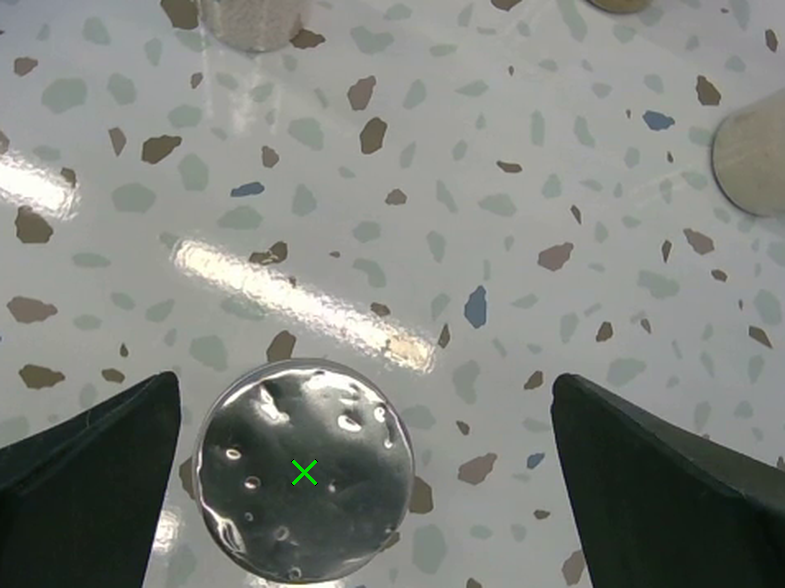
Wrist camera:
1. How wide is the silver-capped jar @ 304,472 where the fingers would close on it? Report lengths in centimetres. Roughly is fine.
About 6cm.
